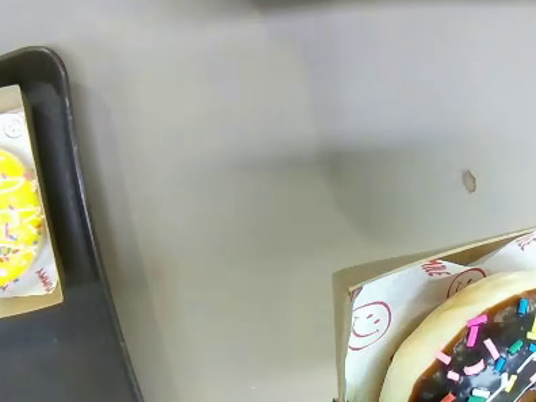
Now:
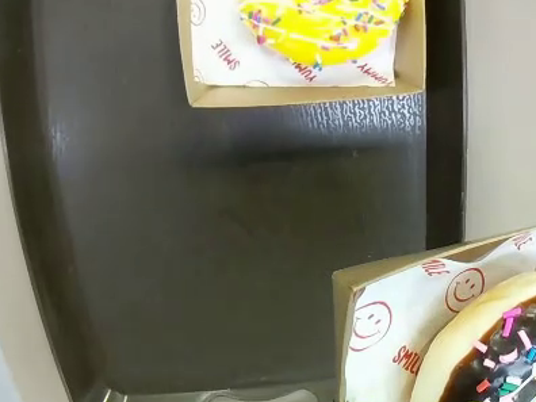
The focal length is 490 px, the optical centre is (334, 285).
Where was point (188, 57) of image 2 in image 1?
out of view
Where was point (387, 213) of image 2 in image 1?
[95, 383]
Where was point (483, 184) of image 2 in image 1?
[173, 353]
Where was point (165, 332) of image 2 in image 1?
out of view
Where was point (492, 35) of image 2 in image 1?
[149, 215]
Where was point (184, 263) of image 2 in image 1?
out of view
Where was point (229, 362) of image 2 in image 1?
out of view
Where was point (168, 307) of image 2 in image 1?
out of view
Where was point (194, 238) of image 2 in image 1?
out of view
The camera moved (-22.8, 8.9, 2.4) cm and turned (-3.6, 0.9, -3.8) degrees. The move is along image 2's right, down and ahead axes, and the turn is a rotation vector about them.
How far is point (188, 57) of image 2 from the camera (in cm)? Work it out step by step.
Same point in image 1: out of view, so can't triangulate
Depth: about 23.8 cm
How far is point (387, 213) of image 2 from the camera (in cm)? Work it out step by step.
Same point in image 1: (95, 383)
Lens distortion: too large to triangulate
Depth: about 31.8 cm
